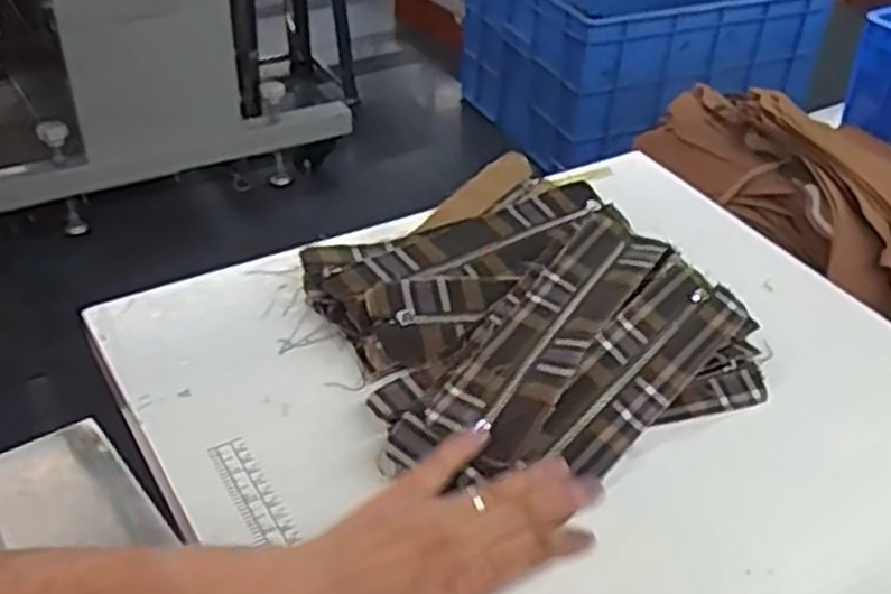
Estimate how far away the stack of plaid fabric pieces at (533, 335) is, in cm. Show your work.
Edges: (367, 406), (736, 297)
Real size ≈ 27.6 cm
Apparent size = √((736 − 367)² + (406 − 297)²) = 385 px
Focal length ≈ 890 px
Distance = focal length × real size / apparent size = 890 × 27.6 / 385 = 63.8 cm
